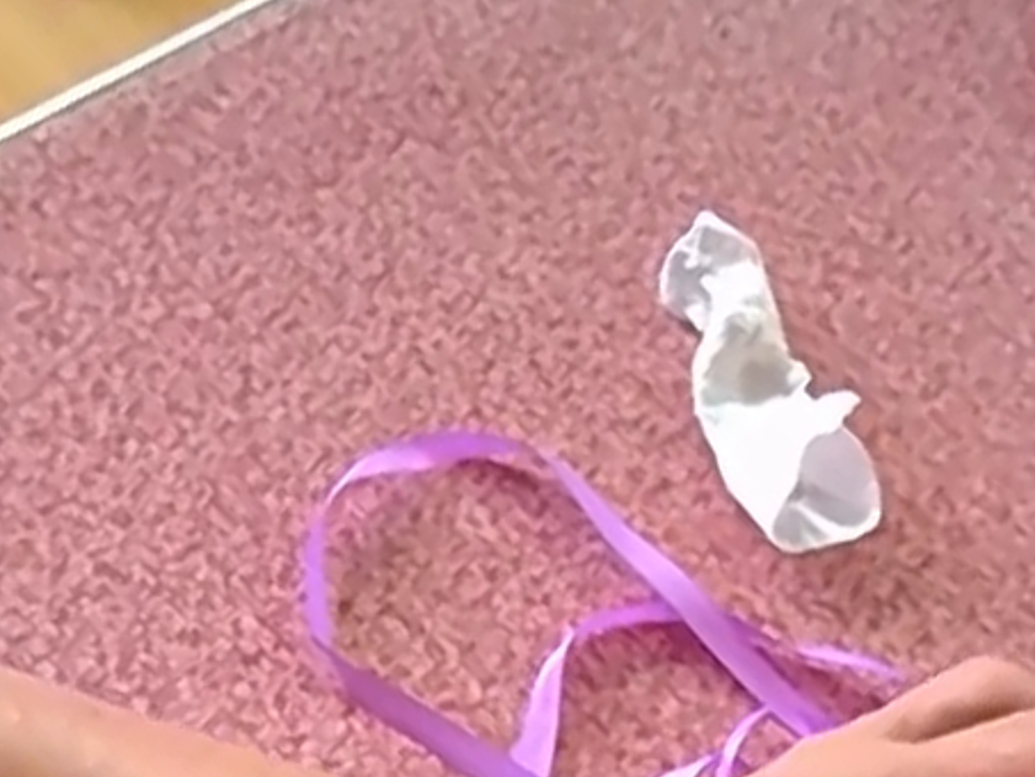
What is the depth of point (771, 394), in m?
0.438
